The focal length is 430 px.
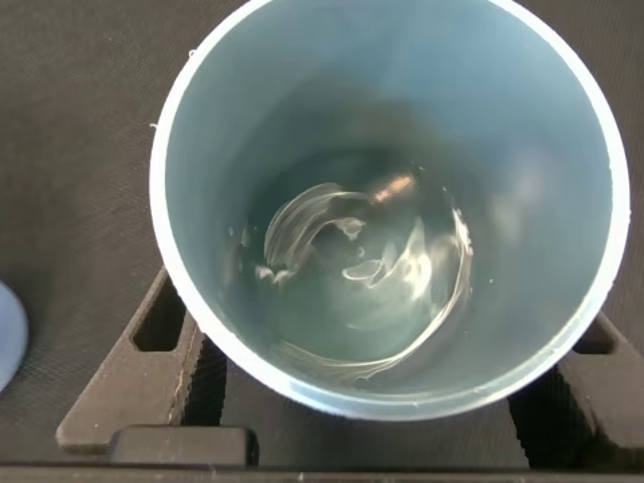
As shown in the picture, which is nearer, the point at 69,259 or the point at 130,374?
the point at 130,374

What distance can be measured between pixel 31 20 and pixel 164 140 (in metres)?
0.199

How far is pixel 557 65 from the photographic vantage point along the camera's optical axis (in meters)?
0.074

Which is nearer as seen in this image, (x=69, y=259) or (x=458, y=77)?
(x=458, y=77)

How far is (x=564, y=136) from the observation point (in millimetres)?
79

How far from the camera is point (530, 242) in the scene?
0.092 metres

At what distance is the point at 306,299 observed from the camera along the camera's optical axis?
146mm

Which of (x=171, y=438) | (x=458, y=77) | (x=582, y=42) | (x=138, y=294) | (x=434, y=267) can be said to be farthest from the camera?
(x=582, y=42)

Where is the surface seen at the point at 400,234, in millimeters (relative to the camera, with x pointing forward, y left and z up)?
(146, -26, 2)

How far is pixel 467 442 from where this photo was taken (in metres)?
0.147

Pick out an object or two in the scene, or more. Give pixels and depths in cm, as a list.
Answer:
- teal-green cup [388, 200]: 14.7 cm

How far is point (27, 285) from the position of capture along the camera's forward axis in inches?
6.58

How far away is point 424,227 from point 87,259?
0.428 feet

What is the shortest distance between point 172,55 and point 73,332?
129mm

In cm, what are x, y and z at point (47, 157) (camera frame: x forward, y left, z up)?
(18.4, 11.9, 3.6)

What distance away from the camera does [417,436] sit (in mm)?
148

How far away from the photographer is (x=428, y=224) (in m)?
0.140

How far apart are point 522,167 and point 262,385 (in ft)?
0.366
